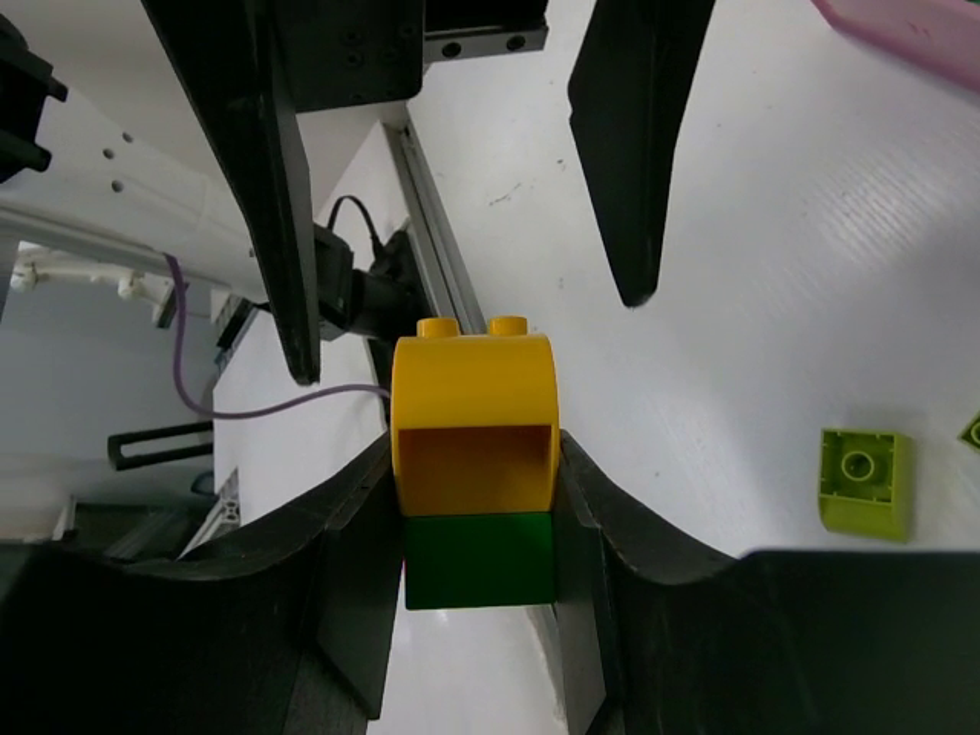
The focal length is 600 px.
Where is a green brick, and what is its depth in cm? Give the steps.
Location: (464, 559)
Endpoints: (477, 516), (480, 605)
Apparent span = sqrt((480 - 477)^2 + (605 - 516)^2) = 89 px
True span ≈ 1.9 cm
Depth = focal length * true span / apparent span = 600 * 1.9 / 89 = 12.8 cm
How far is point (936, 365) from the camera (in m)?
0.266
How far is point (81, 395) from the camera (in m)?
2.432
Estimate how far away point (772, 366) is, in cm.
32.3
